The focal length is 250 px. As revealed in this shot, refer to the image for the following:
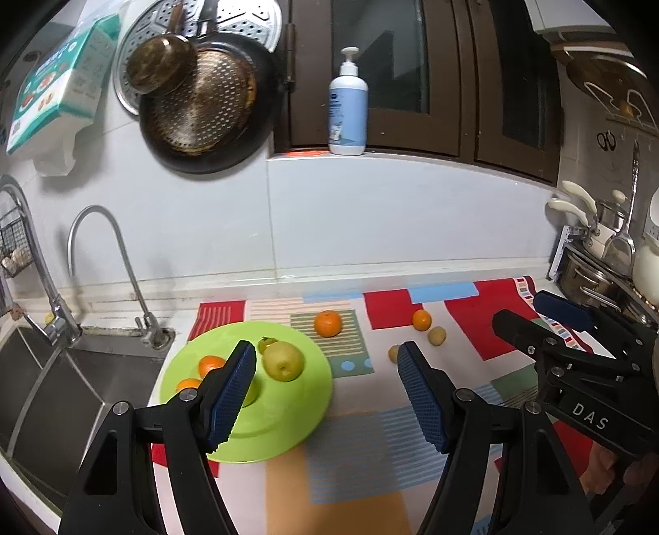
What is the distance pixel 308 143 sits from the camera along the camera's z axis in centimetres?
39.4

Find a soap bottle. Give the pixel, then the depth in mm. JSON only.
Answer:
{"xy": [348, 107], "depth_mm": 315}

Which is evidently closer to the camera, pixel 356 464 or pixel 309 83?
pixel 356 464

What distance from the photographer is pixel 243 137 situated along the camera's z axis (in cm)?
28.7

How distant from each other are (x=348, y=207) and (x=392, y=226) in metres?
0.09

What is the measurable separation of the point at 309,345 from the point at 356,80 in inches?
15.68

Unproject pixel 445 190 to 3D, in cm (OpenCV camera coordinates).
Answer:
(20.9, -15.8, 39.3)

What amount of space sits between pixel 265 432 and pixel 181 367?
0.15 meters

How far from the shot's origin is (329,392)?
26.6 cm

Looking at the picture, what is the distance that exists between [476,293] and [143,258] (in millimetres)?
652

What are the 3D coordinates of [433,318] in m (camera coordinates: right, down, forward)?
(0.182, 0.067, 0.403)

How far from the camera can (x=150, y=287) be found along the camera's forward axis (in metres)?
0.41

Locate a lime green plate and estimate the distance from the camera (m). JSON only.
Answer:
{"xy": [288, 416], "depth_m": 0.247}

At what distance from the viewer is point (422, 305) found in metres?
0.43

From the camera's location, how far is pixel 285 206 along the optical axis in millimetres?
380

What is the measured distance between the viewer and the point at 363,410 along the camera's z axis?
0.859ft

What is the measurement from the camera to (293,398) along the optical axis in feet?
0.89

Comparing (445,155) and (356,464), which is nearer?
(356,464)

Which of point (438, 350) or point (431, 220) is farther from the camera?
point (431, 220)

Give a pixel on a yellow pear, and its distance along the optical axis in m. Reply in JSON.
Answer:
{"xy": [283, 361], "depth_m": 0.278}

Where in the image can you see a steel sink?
[45, 371]
